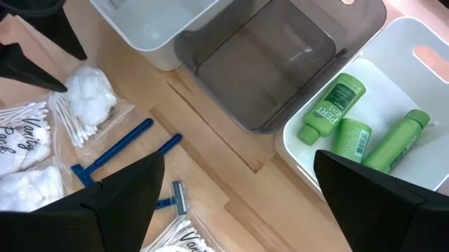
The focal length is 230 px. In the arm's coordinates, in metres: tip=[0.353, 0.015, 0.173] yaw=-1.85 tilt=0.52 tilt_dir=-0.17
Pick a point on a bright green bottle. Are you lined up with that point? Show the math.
Bright green bottle: at (403, 135)
Where the gripper would land: (240, 162)
Gap right in the image: about 0.185 m
Gap up in the image: about 0.031 m
Image right, in the arm's axes = (cos(yaw), sin(yaw)) = (cos(-1.85), sin(-1.85)) = (-0.276, -0.961)
Image up, in the arm's axes = (-sin(yaw), cos(yaw)) = (0.961, -0.276)
Move = gap right * image right + gap up * image up = 0.185 * (-0.276, -0.961) + 0.031 * (0.961, -0.276) = (-0.021, -0.186) m
New position = tip + move = (0.353, 0.015) + (-0.021, -0.186) = (0.332, -0.171) m
Length of the move = sqrt((-0.021)^2 + (-0.186)^2) = 0.187 m
Lined up (within 0.02 m)? 0.187 >= 0.02, so no
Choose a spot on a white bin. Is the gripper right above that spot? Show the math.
White bin: at (149, 21)
Where the gripper would land: (240, 162)
Gap right in the image: about -0.124 m
Gap up in the image: about 0.192 m
Image right, in the arm's axes = (cos(yaw), sin(yaw)) = (cos(-1.85), sin(-1.85)) = (-0.276, -0.961)
Image up, in the arm's axes = (-sin(yaw), cos(yaw)) = (0.961, -0.276)
Move = gap right * image right + gap up * image up = -0.124 * (-0.276, -0.961) + 0.192 * (0.961, -0.276) = (0.219, 0.066) m
New position = tip + move = (0.353, 0.015) + (0.219, 0.066) = (0.572, 0.081) m
Length of the move = sqrt(0.219^2 + 0.066^2) = 0.229 m
Lined up (within 0.02 m)? 0.229 >= 0.02, so no
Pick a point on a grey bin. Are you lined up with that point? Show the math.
Grey bin: at (270, 50)
Where the gripper would land: (240, 162)
Gap right in the image: about 0.042 m
Gap up in the image: about 0.150 m
Image right, in the arm's axes = (cos(yaw), sin(yaw)) = (cos(-1.85), sin(-1.85)) = (-0.276, -0.961)
Image up, in the arm's axes = (-sin(yaw), cos(yaw)) = (0.961, -0.276)
Move = gap right * image right + gap up * image up = 0.042 * (-0.276, -0.961) + 0.150 * (0.961, -0.276) = (0.133, -0.082) m
New position = tip + move = (0.353, 0.015) + (0.133, -0.082) = (0.486, -0.067) m
Length of the move = sqrt(0.133^2 + (-0.082)^2) = 0.156 m
Lined up (within 0.02 m)? 0.156 >= 0.02, so no
